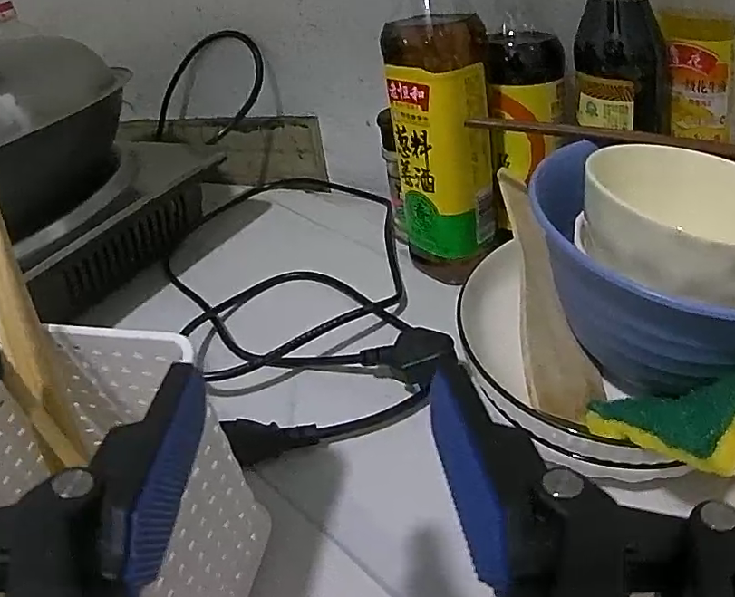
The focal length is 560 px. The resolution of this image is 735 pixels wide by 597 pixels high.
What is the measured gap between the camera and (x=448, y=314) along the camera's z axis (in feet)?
1.223

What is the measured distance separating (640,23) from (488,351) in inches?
8.76

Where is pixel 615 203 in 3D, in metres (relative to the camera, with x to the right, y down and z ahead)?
(0.100, -0.035, 0.205)

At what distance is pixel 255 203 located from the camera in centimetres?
55.7

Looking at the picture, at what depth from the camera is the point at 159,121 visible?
1.984 ft

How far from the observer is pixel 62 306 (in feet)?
1.292

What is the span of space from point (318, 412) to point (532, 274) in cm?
14.2

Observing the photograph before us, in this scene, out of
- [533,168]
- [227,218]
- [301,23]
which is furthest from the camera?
[227,218]

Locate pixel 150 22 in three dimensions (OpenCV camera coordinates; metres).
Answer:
(-0.247, -0.316, 0.549)

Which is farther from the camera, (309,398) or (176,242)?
(176,242)

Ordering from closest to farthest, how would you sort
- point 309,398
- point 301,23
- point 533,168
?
point 309,398 < point 533,168 < point 301,23

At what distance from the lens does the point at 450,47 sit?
0.303 m

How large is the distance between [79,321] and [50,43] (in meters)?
0.236

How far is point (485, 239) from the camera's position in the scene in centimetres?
38.5

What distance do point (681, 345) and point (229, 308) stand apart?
311 mm

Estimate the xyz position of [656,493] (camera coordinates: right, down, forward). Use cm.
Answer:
(14.1, 9.8, 23.3)

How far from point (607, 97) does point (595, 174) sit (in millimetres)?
100

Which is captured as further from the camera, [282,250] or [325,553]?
[282,250]

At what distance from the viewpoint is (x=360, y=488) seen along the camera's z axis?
10.58 inches

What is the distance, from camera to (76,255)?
0.363 metres

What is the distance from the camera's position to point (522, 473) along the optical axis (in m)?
0.088

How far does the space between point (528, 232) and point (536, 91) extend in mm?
100

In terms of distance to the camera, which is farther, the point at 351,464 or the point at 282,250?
the point at 282,250
